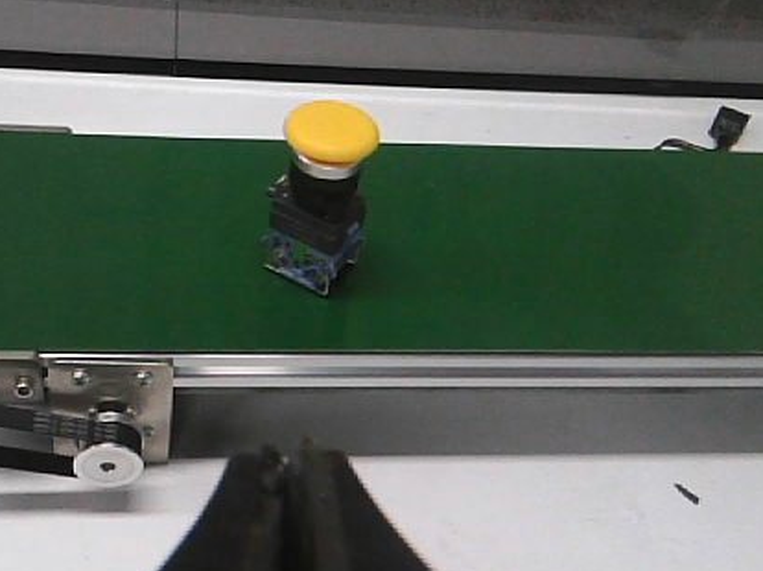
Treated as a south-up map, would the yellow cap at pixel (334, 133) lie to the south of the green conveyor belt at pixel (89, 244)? Yes.
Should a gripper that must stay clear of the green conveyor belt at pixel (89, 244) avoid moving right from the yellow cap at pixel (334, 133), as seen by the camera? No.
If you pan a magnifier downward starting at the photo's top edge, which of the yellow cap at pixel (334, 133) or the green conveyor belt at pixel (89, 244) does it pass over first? The yellow cap.
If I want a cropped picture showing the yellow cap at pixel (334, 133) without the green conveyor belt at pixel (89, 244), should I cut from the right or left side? Left.
